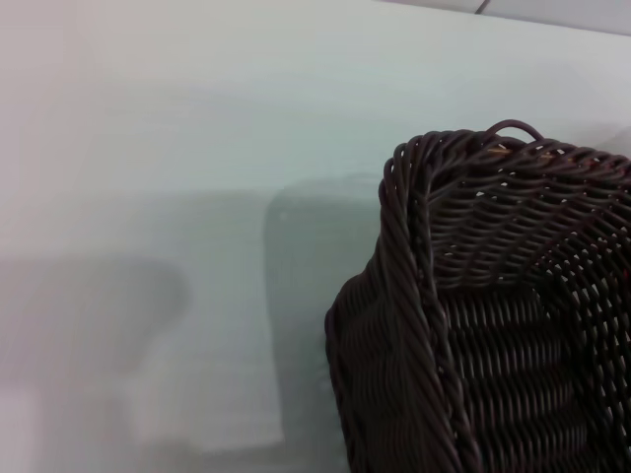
Operator: Which sits closer to the camera, point <598, 320> or point <164, 407>, in this frame?
Robot: point <164, 407>
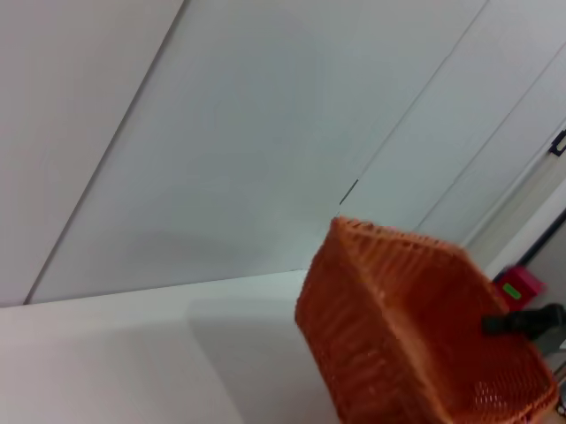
Operator: Which sits closer to the camera, point <117, 64> or point <179, 253>, in this frame?
Robot: point <117, 64>
